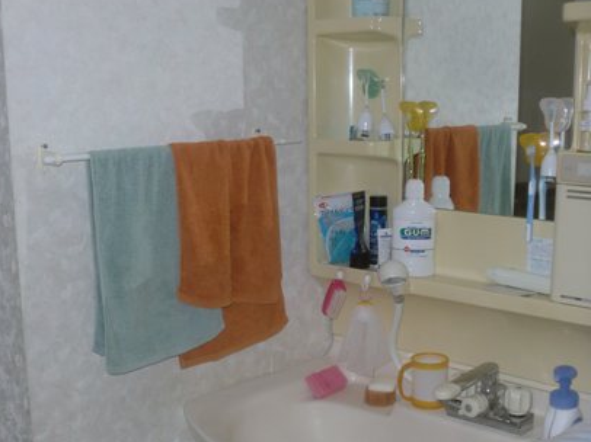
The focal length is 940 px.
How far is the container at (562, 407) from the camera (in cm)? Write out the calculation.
Edges: (565, 364), (552, 439)
True size ≈ 13.2 cm
Apparent size = √((565 − 552)² + (439 − 364)²) = 76 px
Distance from the camera = focal length × true size ÷ apparent size = 940 × 13.2 ÷ 76 = 163.3 cm
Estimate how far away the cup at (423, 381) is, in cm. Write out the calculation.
Edges: (422, 352), (422, 409)
True size ≈ 11.3 cm
Apparent size = 409 − 352 = 57 px
Distance from the camera = focal length × true size ÷ apparent size = 940 × 11.3 ÷ 57 = 186.4 cm
